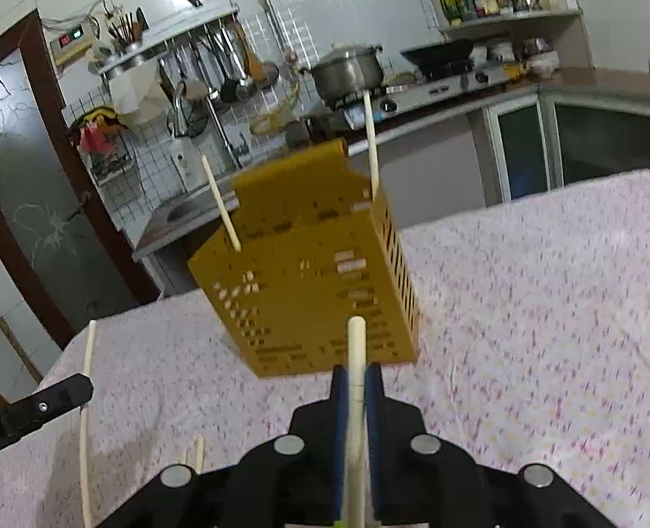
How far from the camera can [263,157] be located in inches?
52.84

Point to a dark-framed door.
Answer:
(32,197)

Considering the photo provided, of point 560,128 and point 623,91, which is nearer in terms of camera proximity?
point 623,91

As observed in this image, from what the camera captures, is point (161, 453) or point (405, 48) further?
point (405, 48)

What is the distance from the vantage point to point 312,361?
0.968ft

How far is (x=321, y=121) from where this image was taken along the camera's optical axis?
1244mm

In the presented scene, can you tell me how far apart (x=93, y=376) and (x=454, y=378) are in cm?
47.8

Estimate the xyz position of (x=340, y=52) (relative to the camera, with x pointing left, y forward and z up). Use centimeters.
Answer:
(-3.8, 107.0, 69.9)

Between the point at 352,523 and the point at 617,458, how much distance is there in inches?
6.41

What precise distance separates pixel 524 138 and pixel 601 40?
0.78 metres

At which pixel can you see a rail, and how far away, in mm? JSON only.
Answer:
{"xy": [171, 38], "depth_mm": 1106}

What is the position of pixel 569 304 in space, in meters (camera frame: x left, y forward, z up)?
(-0.197, 0.248, -0.031)

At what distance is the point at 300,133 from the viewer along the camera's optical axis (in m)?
1.38

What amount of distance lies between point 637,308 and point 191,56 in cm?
149.1

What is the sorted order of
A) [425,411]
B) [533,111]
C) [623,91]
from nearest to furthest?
[425,411] < [623,91] < [533,111]

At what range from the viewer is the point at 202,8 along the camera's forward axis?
1151 mm

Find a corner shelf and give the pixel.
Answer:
(509, 18)

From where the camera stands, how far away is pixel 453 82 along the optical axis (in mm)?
1092

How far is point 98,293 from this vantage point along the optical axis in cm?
144.7

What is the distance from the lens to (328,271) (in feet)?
0.81
